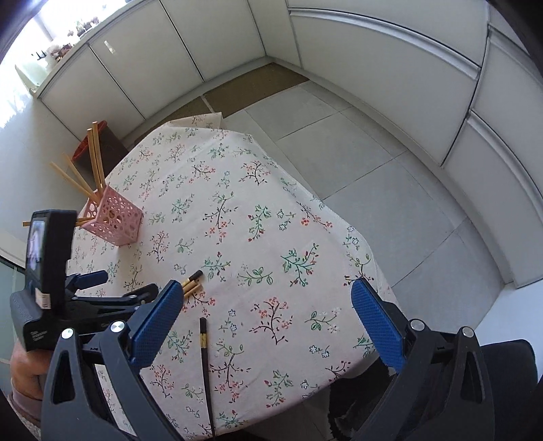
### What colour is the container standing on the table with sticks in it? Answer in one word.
Pink

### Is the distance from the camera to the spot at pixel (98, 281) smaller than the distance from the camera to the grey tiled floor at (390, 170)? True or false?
True

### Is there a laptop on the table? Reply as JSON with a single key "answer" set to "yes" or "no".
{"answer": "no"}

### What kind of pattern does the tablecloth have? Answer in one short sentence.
It has a floral pattern.

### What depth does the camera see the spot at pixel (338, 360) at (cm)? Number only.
18.8

